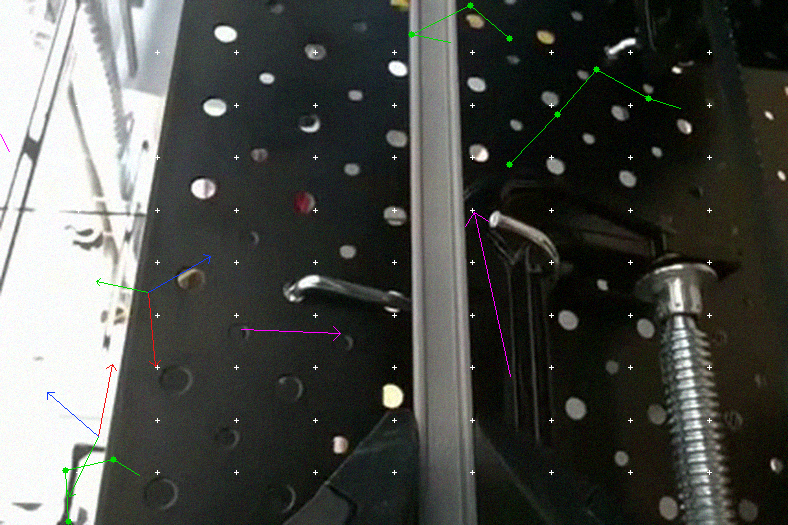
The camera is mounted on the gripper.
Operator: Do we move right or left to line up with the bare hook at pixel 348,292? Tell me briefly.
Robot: Looks like left.
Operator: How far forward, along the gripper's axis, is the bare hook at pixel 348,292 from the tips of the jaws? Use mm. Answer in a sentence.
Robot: It's 45 mm.
